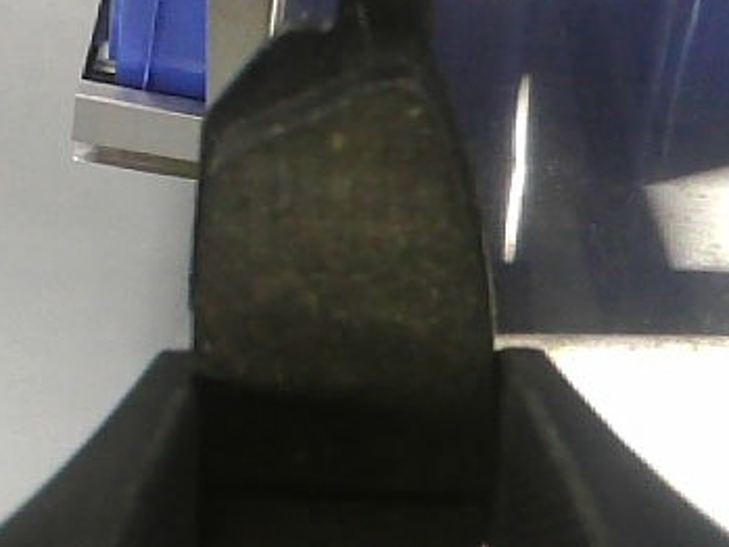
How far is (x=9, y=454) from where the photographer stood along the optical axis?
3.547ft

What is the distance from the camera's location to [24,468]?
107.6 centimetres

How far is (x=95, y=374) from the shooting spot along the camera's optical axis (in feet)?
3.70

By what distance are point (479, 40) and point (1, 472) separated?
81.1 cm

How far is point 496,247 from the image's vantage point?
38.3 cm

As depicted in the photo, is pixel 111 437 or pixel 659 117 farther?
pixel 659 117

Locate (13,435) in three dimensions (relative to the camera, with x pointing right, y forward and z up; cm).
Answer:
(-36.3, 109.0, -16.6)

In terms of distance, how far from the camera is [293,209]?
114 millimetres

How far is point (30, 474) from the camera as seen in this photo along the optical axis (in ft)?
3.53

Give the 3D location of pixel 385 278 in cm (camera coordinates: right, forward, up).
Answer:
(0.2, 11.4, -0.1)

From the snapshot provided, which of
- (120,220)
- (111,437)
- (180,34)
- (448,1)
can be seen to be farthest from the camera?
(120,220)

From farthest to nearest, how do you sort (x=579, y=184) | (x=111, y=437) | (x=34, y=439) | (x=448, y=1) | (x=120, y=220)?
(x=120, y=220)
(x=34, y=439)
(x=448, y=1)
(x=579, y=184)
(x=111, y=437)

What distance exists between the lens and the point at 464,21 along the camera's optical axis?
1.484 feet

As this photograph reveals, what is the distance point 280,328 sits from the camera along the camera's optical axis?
0.11 metres

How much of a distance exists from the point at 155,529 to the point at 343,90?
0.05 meters

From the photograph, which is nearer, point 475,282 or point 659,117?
point 475,282

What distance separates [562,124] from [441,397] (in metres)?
0.33

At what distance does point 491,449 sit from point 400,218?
2.7 cm

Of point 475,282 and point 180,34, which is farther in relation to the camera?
point 180,34

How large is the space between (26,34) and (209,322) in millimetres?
1341

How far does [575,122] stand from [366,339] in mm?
332

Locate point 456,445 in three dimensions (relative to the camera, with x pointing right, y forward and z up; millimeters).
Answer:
(10, 117, -19)

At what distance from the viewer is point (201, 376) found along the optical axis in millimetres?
115
